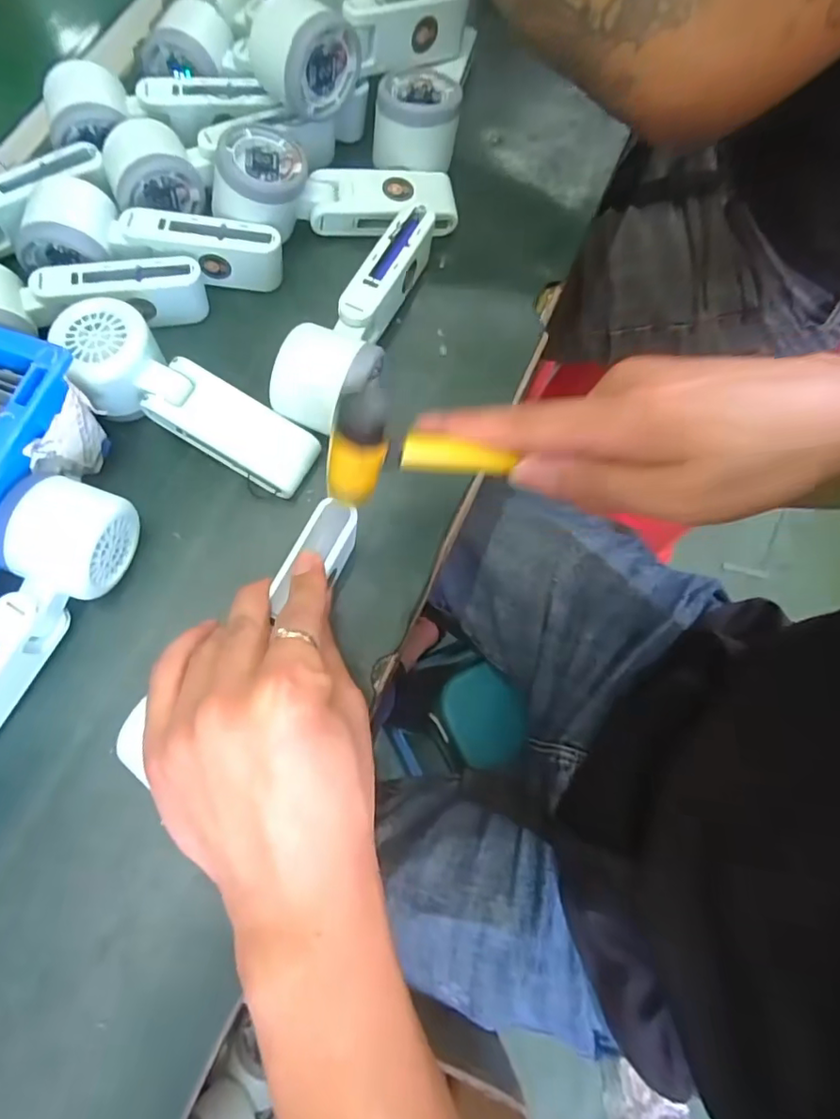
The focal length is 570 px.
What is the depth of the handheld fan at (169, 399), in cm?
34.1
